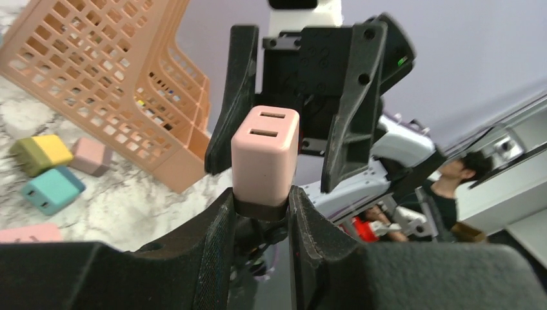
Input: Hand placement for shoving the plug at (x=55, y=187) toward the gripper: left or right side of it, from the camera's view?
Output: Left
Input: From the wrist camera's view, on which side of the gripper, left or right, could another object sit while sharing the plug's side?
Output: Left
